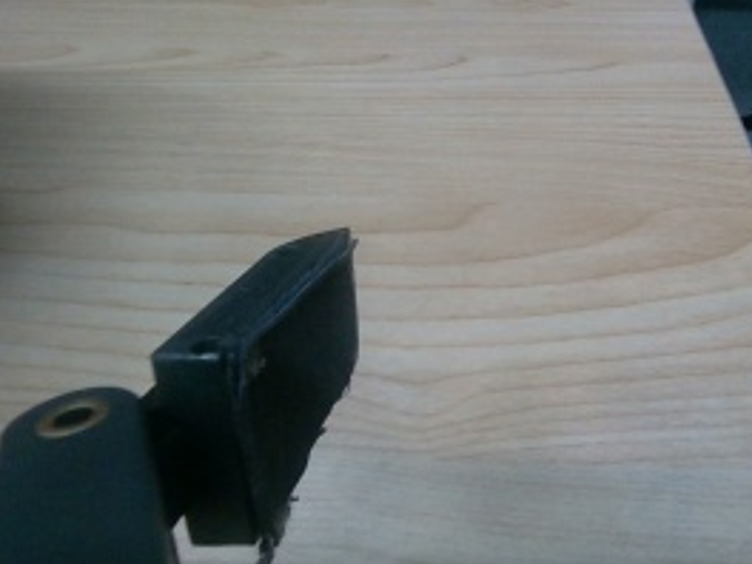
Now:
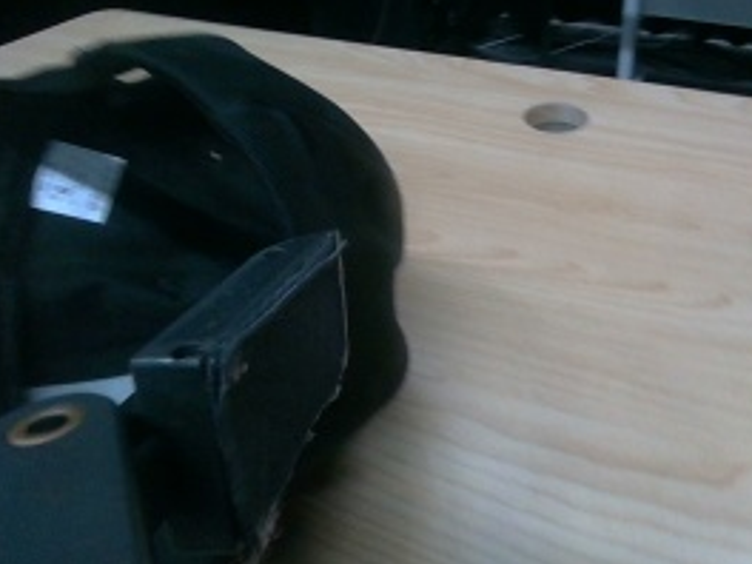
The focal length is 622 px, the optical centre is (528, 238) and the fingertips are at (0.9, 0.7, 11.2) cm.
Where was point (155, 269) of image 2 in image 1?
out of view
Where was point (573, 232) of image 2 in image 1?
[271, 22]
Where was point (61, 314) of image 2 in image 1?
out of view
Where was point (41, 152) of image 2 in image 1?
out of view
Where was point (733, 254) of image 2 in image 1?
[472, 20]
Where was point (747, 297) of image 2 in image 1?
[488, 53]
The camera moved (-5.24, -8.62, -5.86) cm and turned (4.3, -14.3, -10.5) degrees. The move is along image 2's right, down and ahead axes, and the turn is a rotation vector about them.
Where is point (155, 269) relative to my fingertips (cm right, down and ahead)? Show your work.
In image 1: out of view, so can't triangulate
Estimated depth ≈ 25.8 cm
Right of the camera = (x - centre x) * depth / focal length = (155 - 528) * 25.8 / 622 = -15.5 cm
Down from the camera = (y - centre y) * depth / focal length = (269 - 238) * 25.8 / 622 = 1.3 cm
Offset = (right, down, depth) - fingertips = (-15.5, 1.3, 25.8) - (0.9, 0.7, 11.2) = (-16.4, 0.6, 14.6) cm
Would closing now pinch that exact spot? no
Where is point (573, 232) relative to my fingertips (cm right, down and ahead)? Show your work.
In image 1: (271, 22)
Lens distortion: small
Corrected for the turn = (271, 22) rotated by (-4.3, 14.3, 10.5) degrees = (477, 58)
Shift in y = 58 - 232 = -174 px
Pixels from centre = 58 - 238 = -180 px
Depth = (focal length * move down - pixels from centre * move ahead) / shift = (622 * (-8.62) - (-180) * (-5.86)) / (-174) = (-5361.64 - 1054.8) / (-174) = -6416.44 / (-174) = 36.9 cm
Right of the camera = (x - centre x) * depth / focal length = (573 - 528) * 36.9 / 622 = 2.7 cm
Down from the camera = (y - centre y) * depth / focal length = (232 - 238) * 36.9 / 622 = -0.4 cm
Offset = (right, down, depth) - fingertips = (2.7, -0.4, 36.9) - (0.9, 0.7, 11.2) = (1.8, -1.1, 25.7) cm
Would closing now pinch that exact spot? no
